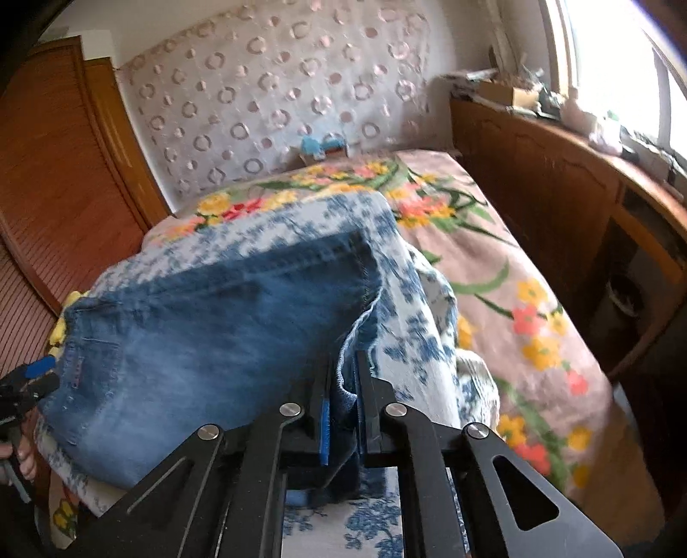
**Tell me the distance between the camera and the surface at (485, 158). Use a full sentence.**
The z-distance from the camera to the surface at (485, 158) is 135.0 cm.

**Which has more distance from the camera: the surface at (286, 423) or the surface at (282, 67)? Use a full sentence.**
Between the surface at (286, 423) and the surface at (282, 67), the one that lies farther from the camera is the surface at (282, 67).

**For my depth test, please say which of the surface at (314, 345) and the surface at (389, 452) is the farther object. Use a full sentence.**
Between the surface at (314, 345) and the surface at (389, 452), the more distant from the lens is the surface at (314, 345).

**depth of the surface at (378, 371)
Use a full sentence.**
The surface at (378, 371) is at a depth of 18.8 cm.

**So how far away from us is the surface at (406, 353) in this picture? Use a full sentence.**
The surface at (406, 353) has a depth from the camera of 19.5 cm.

